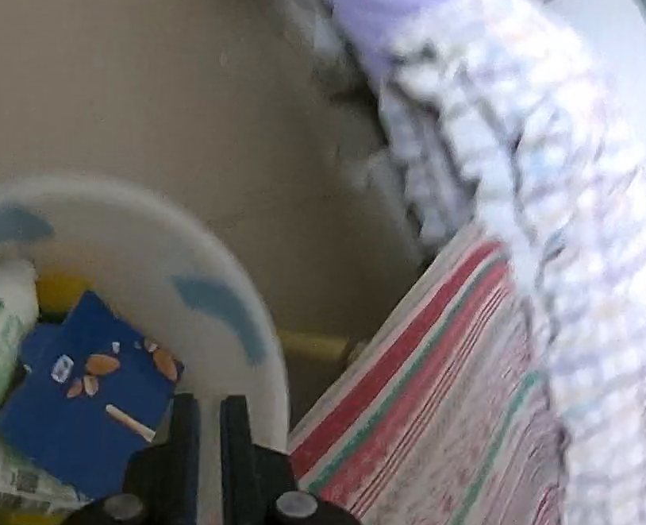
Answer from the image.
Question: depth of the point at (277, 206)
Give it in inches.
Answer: 29.0

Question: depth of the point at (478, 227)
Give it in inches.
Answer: 17.2

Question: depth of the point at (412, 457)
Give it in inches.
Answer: 11.5

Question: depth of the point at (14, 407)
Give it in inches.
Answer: 6.7

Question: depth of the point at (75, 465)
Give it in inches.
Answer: 7.2

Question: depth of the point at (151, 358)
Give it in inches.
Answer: 9.2

